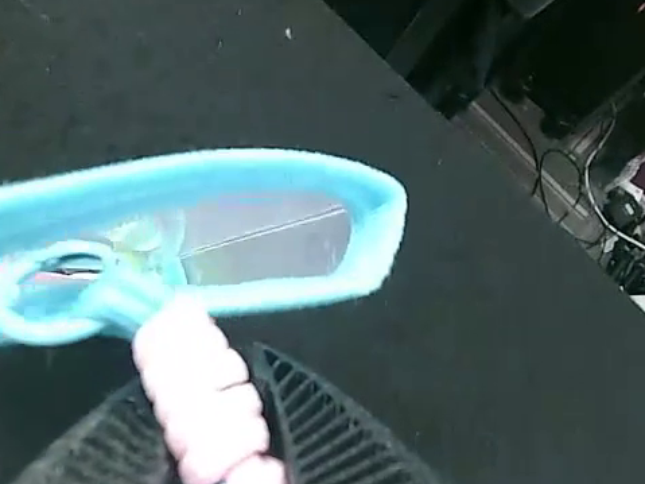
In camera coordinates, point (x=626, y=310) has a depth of 43.3 cm.
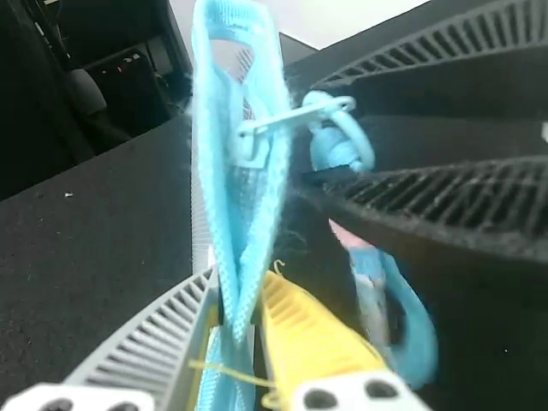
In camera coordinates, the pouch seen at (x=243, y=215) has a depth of 11.4 cm.
